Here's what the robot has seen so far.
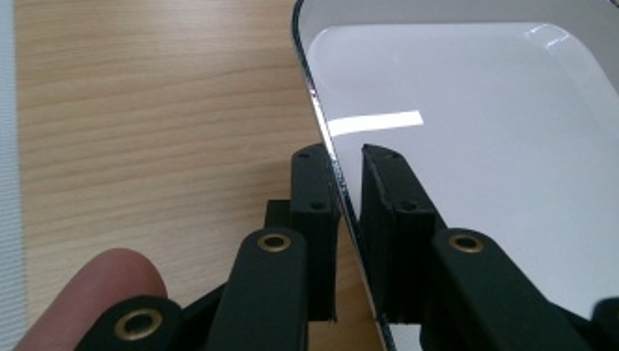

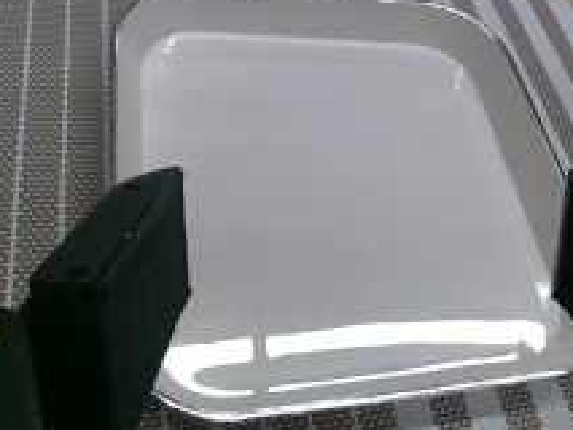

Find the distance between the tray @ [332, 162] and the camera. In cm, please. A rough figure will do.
Approximately 21 cm.

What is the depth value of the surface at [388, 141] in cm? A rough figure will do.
Approximately 22 cm.

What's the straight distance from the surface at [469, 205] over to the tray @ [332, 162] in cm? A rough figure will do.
Approximately 5 cm.

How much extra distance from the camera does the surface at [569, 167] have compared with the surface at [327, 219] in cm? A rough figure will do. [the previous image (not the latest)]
Approximately 9 cm.

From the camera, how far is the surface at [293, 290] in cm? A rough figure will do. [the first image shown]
Approximately 6 cm.

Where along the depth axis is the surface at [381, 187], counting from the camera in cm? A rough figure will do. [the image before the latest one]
Approximately 8 cm.

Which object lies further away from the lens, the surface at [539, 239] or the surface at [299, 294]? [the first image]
The surface at [539, 239].

